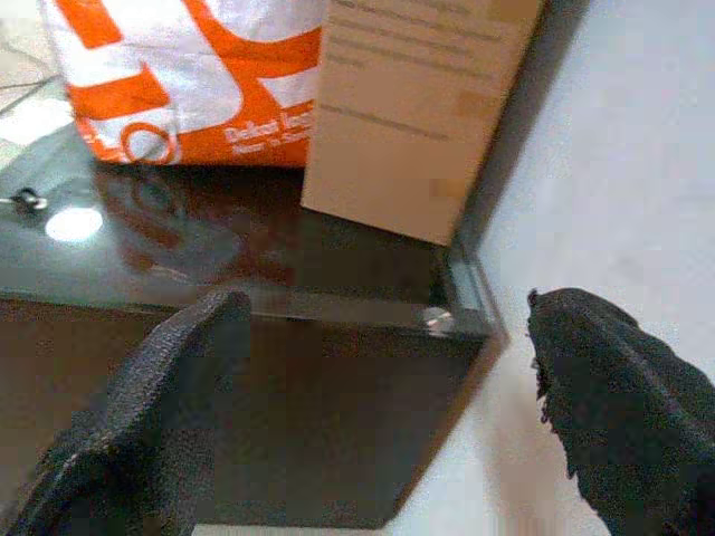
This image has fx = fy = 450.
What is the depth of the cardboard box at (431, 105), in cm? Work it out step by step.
Real span: about 16.8 cm
Edge pixels: (321, 75), (496, 123)
Apparent span = sqrt((496 - 321)^2 + (123 - 75)^2) = 181 px
Distance = focal length * real span / apparent span = 450 * 16.8 / 181 = 41.8 cm
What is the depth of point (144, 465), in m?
0.061
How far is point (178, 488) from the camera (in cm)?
6.8
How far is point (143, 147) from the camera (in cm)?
50.0
